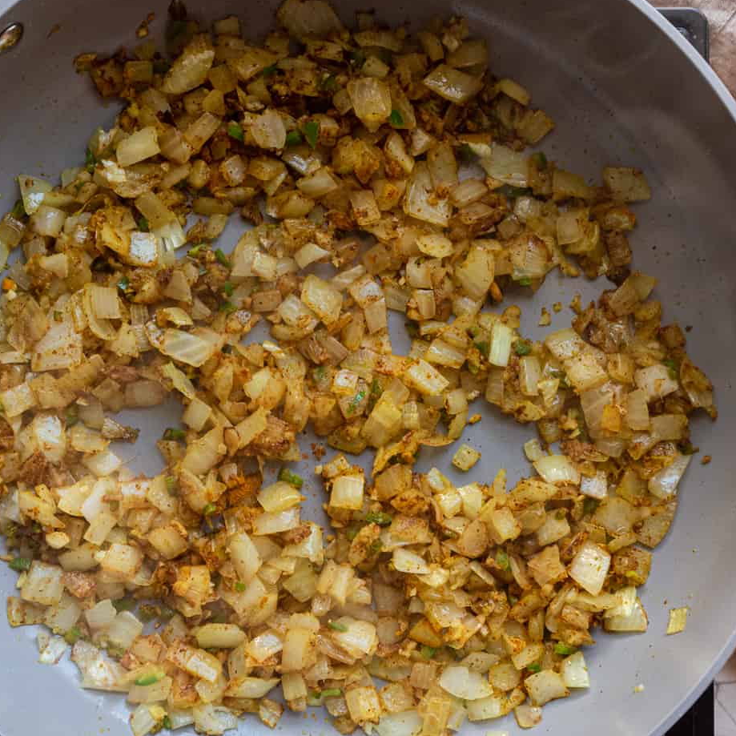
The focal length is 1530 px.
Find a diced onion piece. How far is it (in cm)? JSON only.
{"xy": [425, 198], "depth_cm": 44.3}
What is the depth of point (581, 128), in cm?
44.8
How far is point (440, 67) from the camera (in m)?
0.441
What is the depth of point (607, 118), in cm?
44.4
